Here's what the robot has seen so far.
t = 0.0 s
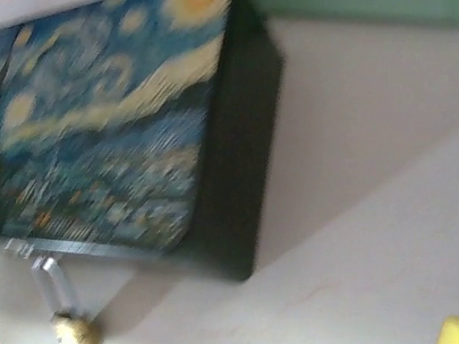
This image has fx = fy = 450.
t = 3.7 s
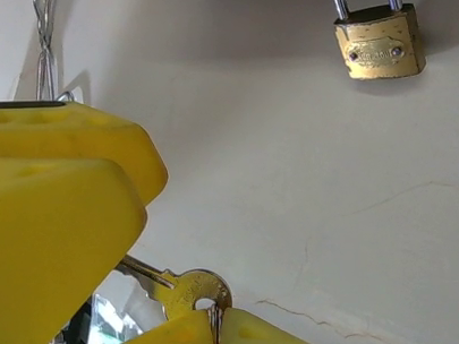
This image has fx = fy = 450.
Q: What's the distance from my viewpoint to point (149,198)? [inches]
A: 4.1 inches
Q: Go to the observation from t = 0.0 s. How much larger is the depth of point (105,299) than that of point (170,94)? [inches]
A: 2.8 inches
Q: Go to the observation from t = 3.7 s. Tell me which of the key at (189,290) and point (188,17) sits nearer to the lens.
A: the key at (189,290)
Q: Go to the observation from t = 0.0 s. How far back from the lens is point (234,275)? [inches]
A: 10.2 inches
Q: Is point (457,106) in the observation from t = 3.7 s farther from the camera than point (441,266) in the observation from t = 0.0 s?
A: no
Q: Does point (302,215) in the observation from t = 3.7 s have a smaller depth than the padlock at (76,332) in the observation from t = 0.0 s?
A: yes
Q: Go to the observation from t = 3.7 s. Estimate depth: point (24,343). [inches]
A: 2.7 inches
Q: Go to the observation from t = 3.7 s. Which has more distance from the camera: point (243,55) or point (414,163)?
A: point (243,55)
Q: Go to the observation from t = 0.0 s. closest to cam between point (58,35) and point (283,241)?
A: point (283,241)
